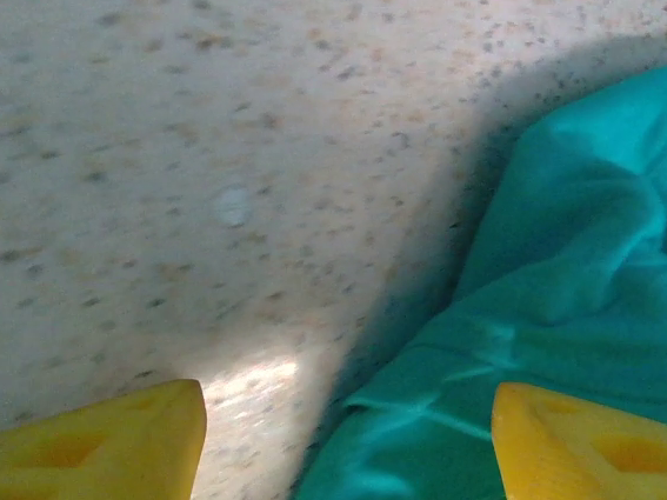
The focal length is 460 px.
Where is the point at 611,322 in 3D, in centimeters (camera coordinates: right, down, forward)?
(6.1, 1.6, 9.9)

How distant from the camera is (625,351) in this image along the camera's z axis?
0.097 metres

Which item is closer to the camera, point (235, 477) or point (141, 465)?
point (141, 465)

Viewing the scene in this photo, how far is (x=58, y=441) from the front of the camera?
0.072 m

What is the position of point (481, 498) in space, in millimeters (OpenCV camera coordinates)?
(30, 50, 93)

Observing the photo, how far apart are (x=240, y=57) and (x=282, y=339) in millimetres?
63

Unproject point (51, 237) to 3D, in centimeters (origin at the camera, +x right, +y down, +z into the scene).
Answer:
(-5.0, -0.2, 8.2)

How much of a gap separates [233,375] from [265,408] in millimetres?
13

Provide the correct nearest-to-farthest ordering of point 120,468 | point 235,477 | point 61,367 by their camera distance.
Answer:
point 120,468 < point 61,367 < point 235,477

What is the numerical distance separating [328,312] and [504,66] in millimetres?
83

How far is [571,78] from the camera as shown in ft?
0.458

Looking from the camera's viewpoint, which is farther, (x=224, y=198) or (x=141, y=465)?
(x=224, y=198)

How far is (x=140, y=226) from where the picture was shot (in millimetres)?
88

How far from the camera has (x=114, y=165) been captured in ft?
0.276

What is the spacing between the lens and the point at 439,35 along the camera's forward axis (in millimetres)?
113

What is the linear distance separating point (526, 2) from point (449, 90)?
0.037 meters

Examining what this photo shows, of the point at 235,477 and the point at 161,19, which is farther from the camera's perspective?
the point at 235,477

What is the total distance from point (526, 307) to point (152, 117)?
86 millimetres

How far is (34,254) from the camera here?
81 millimetres

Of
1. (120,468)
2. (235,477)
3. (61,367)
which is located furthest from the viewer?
(235,477)

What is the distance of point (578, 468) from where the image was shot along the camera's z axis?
0.062m

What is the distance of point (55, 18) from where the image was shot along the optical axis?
7.5 cm
